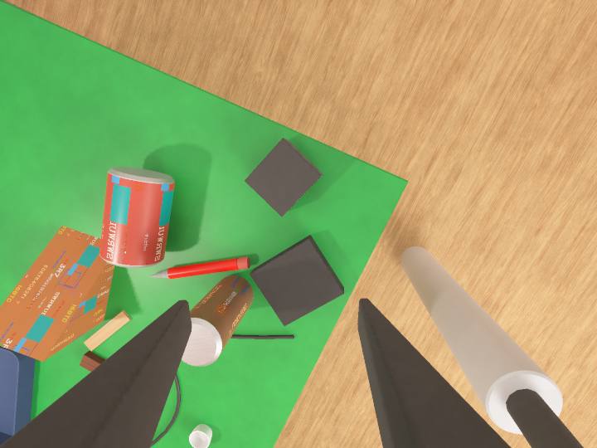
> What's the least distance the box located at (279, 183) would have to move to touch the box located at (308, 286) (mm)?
40
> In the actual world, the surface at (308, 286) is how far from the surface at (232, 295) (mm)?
93
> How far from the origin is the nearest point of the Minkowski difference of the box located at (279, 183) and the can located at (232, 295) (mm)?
108
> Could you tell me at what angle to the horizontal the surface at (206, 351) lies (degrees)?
0
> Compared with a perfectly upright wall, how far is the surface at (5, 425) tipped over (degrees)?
90
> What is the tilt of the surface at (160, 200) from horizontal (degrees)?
67
